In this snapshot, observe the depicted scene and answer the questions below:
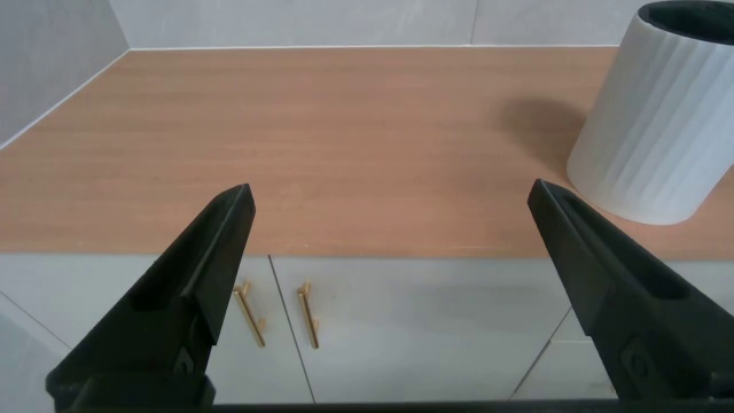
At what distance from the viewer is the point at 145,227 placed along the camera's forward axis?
0.443 metres

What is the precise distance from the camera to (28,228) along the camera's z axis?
44.5 centimetres

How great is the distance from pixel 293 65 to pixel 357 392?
2.360ft

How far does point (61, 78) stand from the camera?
67.7 centimetres

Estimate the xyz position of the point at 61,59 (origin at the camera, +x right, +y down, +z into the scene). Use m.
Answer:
(-0.554, -0.278, 0.676)

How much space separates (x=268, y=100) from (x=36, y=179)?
36.1 cm

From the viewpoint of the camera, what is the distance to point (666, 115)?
1.186 ft

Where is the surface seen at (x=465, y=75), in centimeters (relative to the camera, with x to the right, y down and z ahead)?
(20.3, -27.4, 74.9)

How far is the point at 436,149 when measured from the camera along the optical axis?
553 millimetres

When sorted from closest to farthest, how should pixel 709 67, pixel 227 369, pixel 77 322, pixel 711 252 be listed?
1. pixel 709 67
2. pixel 711 252
3. pixel 77 322
4. pixel 227 369

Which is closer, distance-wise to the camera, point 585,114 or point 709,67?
point 709,67

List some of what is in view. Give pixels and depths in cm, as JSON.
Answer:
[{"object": "holder", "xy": [657, 115], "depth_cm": 36.7}]

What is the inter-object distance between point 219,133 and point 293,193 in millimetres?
199

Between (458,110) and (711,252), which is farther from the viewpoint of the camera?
(458,110)

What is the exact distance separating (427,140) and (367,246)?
9.09 inches

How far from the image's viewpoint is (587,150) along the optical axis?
454 mm

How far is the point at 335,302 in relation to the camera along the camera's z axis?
1.667 ft

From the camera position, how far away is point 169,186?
1.630 ft
